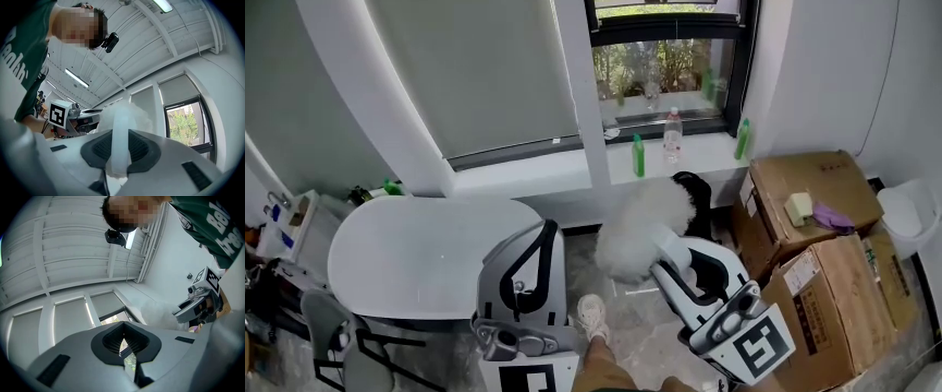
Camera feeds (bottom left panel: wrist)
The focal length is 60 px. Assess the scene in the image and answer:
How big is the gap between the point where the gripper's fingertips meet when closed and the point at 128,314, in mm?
1279

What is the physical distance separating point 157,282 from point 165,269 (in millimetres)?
572

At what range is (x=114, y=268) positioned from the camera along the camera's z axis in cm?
168.9

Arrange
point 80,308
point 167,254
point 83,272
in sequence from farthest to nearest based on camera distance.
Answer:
point 167,254 > point 83,272 > point 80,308

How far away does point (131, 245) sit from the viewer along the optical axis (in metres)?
1.193

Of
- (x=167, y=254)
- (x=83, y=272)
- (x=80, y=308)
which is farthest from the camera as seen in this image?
(x=167, y=254)

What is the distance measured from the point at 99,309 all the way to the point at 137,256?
84.05 inches

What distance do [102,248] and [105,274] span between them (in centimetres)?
71.0

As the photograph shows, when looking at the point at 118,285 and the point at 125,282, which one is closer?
the point at 118,285

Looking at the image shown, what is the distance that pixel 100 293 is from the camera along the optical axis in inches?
59.27

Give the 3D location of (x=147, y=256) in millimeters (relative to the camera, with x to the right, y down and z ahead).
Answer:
(888, -1315, 1736)

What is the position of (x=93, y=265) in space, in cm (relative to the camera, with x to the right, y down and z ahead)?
(-72.2, -70.5, 128.0)

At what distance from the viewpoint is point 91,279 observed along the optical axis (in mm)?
1314

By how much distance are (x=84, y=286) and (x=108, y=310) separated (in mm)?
860

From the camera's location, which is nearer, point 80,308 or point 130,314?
point 80,308

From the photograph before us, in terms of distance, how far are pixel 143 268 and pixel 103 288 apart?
5.431 feet

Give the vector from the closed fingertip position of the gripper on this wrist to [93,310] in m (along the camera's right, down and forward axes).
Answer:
(-0.489, 0.228, 0.777)

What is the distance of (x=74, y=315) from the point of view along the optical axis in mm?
867

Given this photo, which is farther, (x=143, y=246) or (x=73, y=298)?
(x=143, y=246)

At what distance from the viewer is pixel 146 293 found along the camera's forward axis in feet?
5.736

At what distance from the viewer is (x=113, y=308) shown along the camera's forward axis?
1.279 m

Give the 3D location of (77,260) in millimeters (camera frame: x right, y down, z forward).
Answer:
(-989, -732, 968)

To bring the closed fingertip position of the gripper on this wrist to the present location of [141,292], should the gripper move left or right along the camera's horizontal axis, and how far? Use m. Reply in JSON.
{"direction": "right", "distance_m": 0.588}

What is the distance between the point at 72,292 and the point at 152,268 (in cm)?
277.0

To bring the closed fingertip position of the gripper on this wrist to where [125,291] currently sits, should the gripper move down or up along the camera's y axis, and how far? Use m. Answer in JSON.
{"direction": "up", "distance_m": 0.118}

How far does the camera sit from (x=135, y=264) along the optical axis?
208.8 centimetres

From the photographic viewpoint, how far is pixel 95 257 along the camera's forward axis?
1.182 metres
